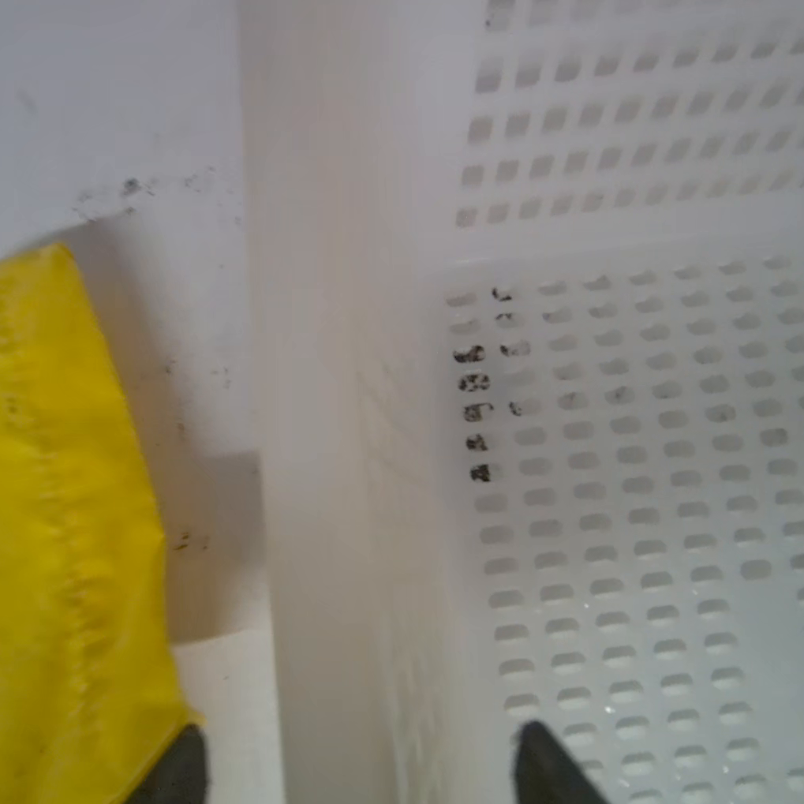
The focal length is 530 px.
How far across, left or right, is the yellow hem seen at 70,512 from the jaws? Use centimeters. left 7.6 centimeters
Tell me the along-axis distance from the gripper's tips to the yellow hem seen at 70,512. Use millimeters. approximately 57 millimeters
